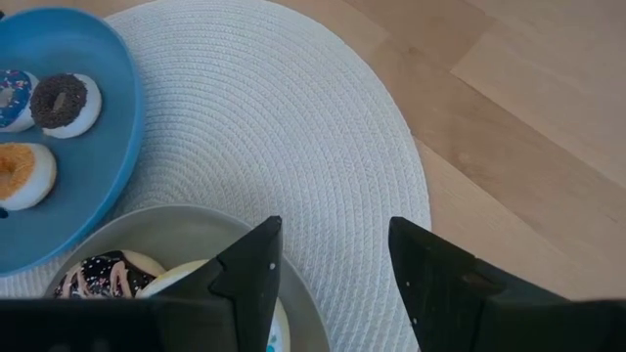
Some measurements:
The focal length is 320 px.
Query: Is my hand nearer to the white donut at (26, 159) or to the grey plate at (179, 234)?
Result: The grey plate.
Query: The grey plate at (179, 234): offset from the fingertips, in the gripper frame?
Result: Left 3.8 inches, down 2.0 inches, forward 3.2 inches.
